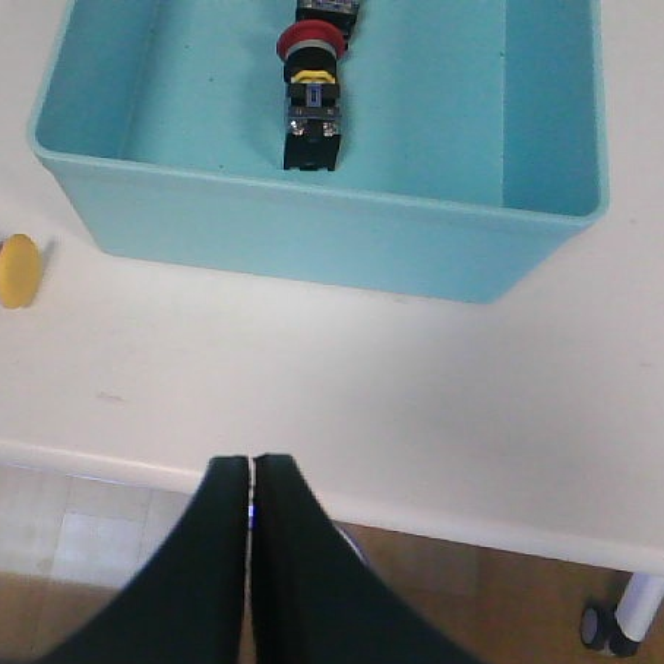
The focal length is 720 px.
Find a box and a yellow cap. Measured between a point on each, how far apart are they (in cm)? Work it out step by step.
Box: pixel (473, 167), depth ≈ 40.7 cm
Yellow cap: pixel (16, 266), depth ≈ 35.7 cm
Difference in the image plane ≈ 24.8 cm
Depth difference = 40.7 - 35.7 = 5.0 cm
Straight-line distance = sqrt(difference in the image plane^2 + depth difference^2) = sqrt(24.8^2 + 5.0^2) = 25.3 cm
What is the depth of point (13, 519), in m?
1.078
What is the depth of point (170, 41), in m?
0.440
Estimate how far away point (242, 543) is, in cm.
8.8
